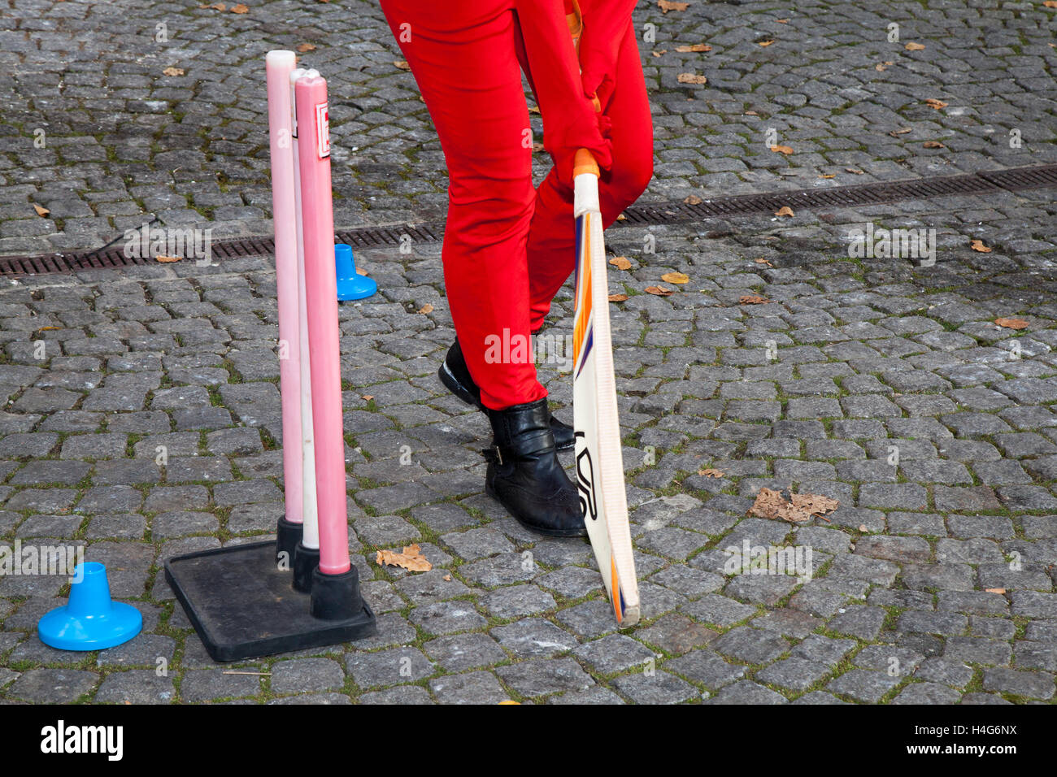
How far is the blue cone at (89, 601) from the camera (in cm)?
295.9
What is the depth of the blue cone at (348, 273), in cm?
513.3
